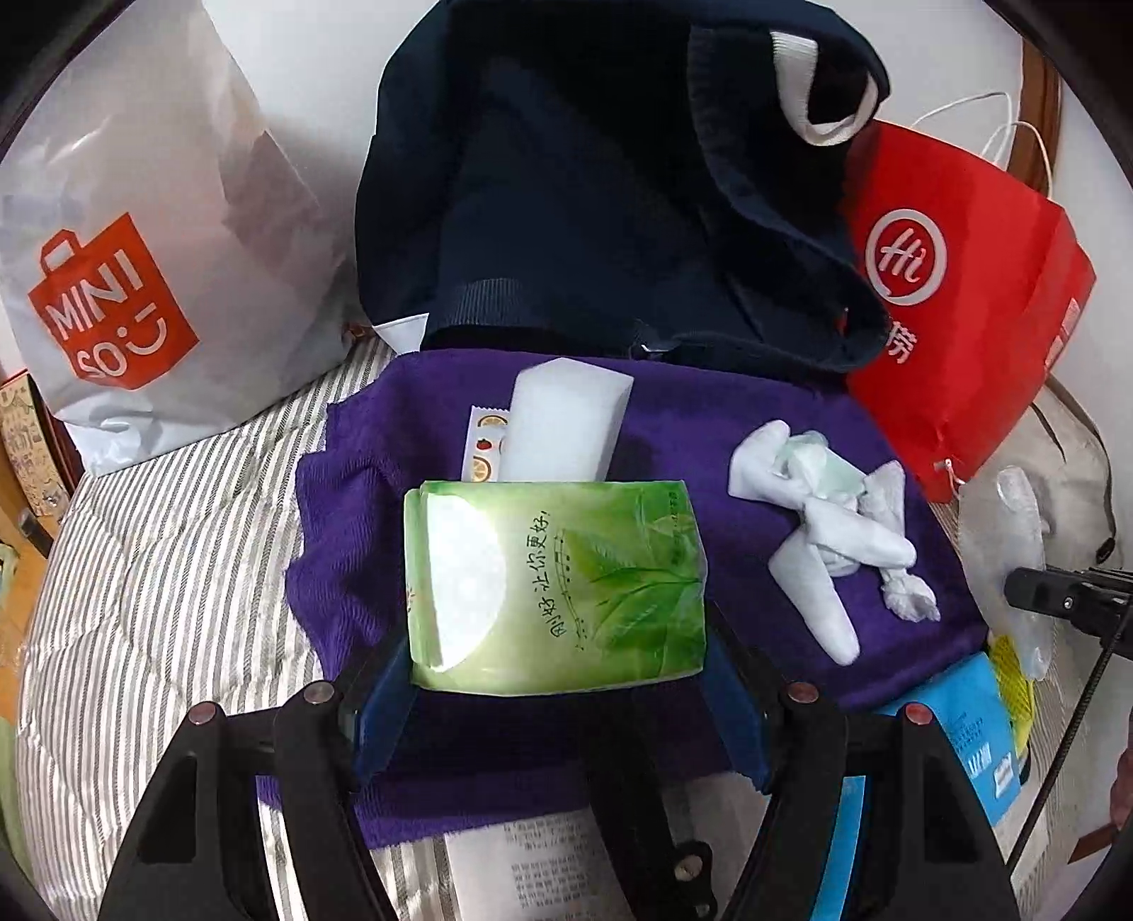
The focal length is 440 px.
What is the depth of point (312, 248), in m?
0.202
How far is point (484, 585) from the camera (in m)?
0.098
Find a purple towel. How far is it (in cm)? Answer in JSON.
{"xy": [360, 487], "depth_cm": 15.9}
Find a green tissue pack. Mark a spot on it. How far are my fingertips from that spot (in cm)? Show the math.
Where the fingertips would meet: pixel (558, 605), depth ≈ 13.1 cm
Green tissue pack: pixel (532, 586), depth ≈ 9.9 cm
Ahead = object depth − fingertip depth = 9.9 − 13.1 = -3.2 cm
Right of the fingertips ≈ -0.6 cm
Down from the fingertips ≈ -1.3 cm
Straight-line distance = √(ahead² + right² + down²) = √((-3.2)² + (-0.6)² + (-1.3)²) = 3.5 cm
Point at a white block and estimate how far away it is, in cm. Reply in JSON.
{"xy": [568, 407], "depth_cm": 13.1}
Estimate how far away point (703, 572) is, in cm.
10.7
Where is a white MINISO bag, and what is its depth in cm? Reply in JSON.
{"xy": [221, 308], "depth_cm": 15.4}
